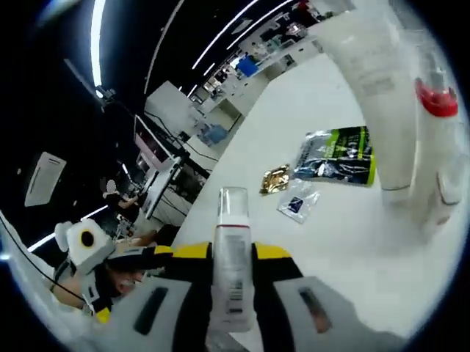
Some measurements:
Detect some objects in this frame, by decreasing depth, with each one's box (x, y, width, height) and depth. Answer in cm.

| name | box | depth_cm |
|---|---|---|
| computer monitor | [134, 115, 38, 55] | 62.2 |
| gold foil packet | [259, 164, 30, 31] | 29.5 |
| small clear plastic bag | [278, 179, 41, 45] | 22.3 |
| black and green packet | [292, 126, 83, 60] | 19.4 |

